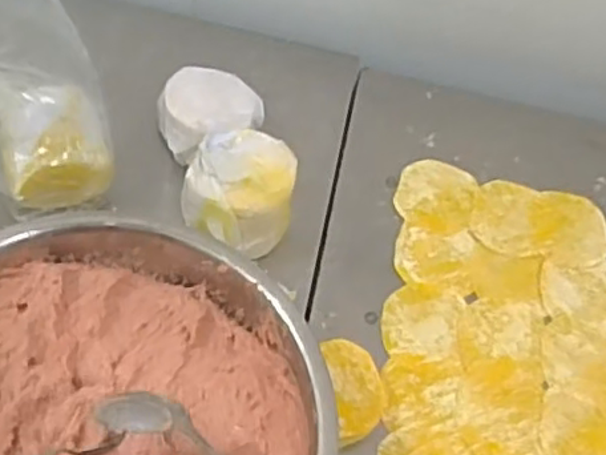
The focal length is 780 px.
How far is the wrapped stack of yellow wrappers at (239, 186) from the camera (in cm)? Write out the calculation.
Opposite edges: (252, 128), (252, 260)
Actual size: about 11.2 cm
Size in pixels = 260 - 128 = 132 px
Depth = focal length * actual size / size in pixels = 780 * 11.2 / 132 = 66.2 cm
